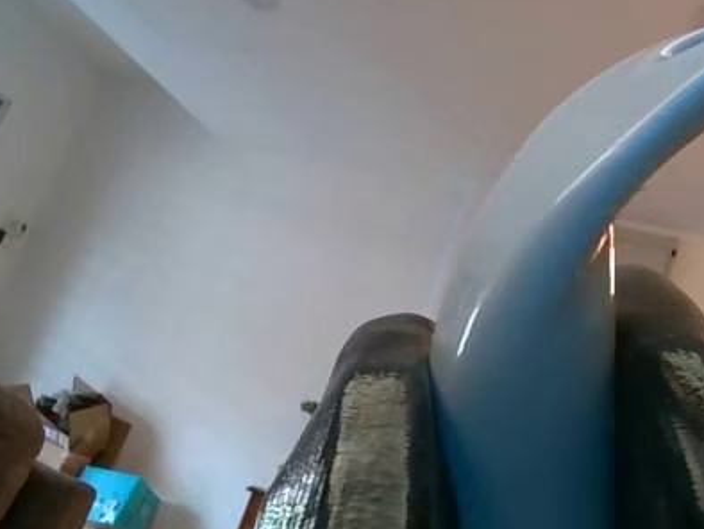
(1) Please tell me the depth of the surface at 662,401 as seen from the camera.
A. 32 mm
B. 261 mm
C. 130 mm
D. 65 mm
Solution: D. 65 mm
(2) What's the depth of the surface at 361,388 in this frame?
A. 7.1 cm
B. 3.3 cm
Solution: A. 7.1 cm
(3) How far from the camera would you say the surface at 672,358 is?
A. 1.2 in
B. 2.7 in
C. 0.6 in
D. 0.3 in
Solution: B. 2.7 in
